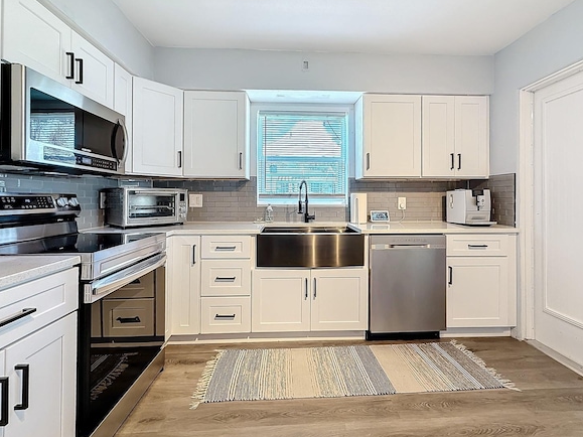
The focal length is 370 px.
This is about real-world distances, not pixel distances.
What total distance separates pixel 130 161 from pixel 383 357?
2309mm

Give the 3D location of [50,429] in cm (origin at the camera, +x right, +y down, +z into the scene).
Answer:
(-86, 75, 134)

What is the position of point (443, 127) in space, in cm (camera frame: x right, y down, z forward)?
(138, -83, 327)

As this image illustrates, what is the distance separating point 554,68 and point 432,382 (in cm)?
231

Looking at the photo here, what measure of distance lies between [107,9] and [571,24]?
305 cm

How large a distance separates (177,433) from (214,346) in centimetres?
105

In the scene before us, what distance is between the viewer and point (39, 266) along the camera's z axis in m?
1.27

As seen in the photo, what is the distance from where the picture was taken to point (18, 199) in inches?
73.2

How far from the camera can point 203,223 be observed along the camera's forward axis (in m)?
3.50

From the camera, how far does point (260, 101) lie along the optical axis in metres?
3.60

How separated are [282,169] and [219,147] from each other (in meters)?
0.75

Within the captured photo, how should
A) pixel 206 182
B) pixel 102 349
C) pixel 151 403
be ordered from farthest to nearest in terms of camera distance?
pixel 206 182
pixel 151 403
pixel 102 349

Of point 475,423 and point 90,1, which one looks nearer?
point 475,423

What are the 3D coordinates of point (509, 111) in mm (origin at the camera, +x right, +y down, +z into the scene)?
(1838, -902, 3020)

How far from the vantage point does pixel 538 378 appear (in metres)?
2.29

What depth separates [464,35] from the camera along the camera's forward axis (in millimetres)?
2884

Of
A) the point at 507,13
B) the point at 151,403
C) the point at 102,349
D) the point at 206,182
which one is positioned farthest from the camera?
the point at 206,182

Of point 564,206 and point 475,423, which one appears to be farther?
point 564,206

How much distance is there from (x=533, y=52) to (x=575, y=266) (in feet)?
5.35

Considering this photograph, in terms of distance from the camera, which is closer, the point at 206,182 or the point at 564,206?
the point at 564,206

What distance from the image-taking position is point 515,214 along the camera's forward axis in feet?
9.76

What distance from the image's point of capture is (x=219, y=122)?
320cm

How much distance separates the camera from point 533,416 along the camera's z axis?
187 cm
